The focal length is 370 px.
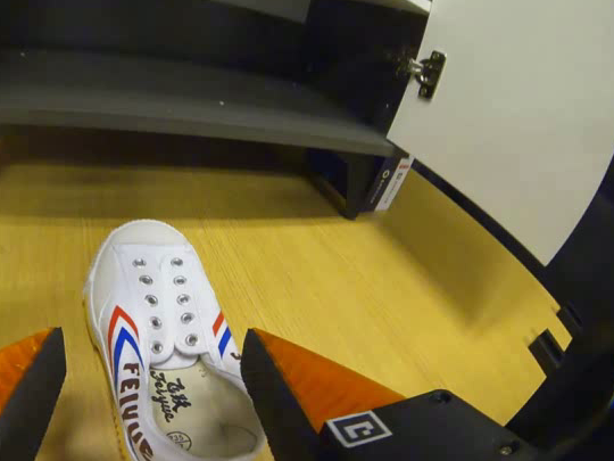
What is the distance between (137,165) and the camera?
1.276 ft

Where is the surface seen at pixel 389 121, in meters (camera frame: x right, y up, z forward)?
(0.108, 0.139, 0.416)

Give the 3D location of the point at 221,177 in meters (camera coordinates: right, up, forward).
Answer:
(-0.107, 0.076, 0.443)

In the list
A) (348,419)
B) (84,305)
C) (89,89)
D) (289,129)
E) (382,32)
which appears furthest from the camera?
(382,32)

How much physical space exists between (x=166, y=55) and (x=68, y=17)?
0.157 m

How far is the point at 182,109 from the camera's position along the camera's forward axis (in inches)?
10.79

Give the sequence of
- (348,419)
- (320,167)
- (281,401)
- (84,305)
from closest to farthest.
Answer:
(348,419) → (281,401) → (84,305) → (320,167)

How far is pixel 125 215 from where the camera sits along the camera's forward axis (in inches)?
12.53

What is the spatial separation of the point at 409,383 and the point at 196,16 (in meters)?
0.564

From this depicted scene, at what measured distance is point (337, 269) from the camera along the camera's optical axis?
39.1 centimetres

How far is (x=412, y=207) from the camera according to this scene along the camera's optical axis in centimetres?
59.1

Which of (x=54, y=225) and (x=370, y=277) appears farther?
(x=370, y=277)

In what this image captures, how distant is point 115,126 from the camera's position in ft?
0.755

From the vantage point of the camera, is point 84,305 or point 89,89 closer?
point 84,305

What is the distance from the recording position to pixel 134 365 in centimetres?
16.6

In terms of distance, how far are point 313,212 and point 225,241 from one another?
0.480 feet

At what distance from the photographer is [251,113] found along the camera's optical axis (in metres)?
0.324

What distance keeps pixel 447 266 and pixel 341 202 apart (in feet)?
0.620

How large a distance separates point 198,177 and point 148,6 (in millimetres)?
279

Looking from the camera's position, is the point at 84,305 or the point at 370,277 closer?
the point at 84,305

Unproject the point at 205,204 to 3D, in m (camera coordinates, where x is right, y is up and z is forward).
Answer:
(-0.112, 0.032, 0.387)

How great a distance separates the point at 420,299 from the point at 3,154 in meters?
0.524

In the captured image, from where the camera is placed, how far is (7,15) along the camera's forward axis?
26.0cm
